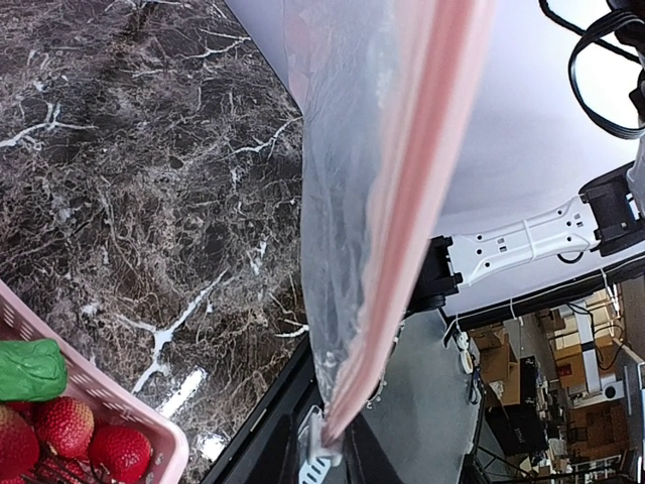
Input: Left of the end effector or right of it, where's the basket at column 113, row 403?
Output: left
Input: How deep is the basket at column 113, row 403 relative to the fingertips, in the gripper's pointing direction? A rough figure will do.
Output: about 5 centimeters
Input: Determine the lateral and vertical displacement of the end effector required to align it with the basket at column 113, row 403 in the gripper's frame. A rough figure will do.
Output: left 12 centimeters / down 7 centimeters
